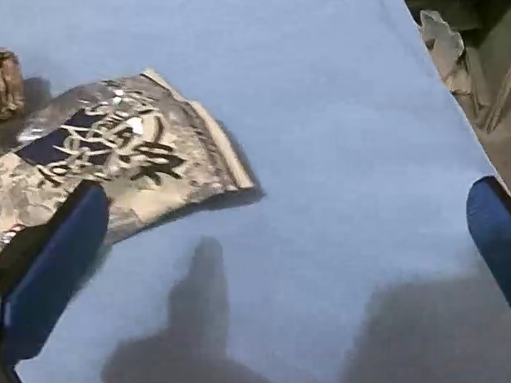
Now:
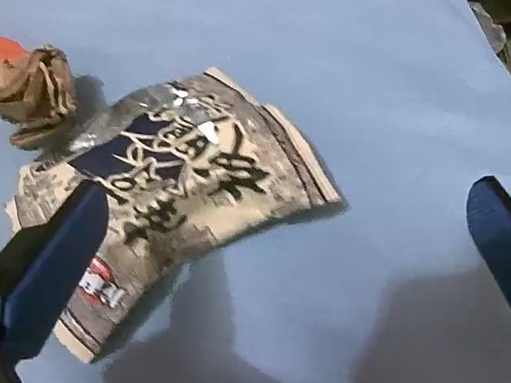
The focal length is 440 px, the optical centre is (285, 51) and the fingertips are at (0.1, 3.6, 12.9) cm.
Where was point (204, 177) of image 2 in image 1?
[126, 162]
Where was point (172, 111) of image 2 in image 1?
[107, 107]
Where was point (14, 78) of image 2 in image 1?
out of view
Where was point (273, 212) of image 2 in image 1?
[190, 197]
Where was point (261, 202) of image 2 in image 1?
[179, 187]
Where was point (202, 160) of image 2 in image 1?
[127, 148]
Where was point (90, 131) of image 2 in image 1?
[34, 125]
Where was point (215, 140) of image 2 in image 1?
[140, 130]
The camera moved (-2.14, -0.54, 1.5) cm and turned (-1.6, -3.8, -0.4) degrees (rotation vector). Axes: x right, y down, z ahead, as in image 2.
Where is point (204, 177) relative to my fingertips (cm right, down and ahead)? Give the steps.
Same point in image 1: (126, 162)
Lens distortion: too large to triangulate
Depth: about 14.3 cm
Right of the camera: about -2.8 cm
Down from the camera: about 4.2 cm
Offset = (right, down, depth) - fingertips = (-2.8, 4.2, 14.3) - (0.1, 3.6, 12.9) = (-2.9, 0.6, 1.4) cm
Would closing now pinch that exact spot? maybe
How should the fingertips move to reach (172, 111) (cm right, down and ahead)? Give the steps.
Same point in image 1: (107, 107)
Lens distortion: too large to triangulate
Depth: about 16.6 cm
Right of the camera = (x - centre x) * depth / focal length = (172 - 285) * 16.6 / 440 = -4.3 cm
Down from the camera = (y - centre y) * depth / focal length = (111 - 51) * 16.6 / 440 = 2.3 cm
Offset = (right, down, depth) - fingertips = (-4.3, 2.3, 16.6) - (0.1, 3.6, 12.9) = (-4.4, -1.3, 3.7) cm
Would closing now pinch that exact spot? no
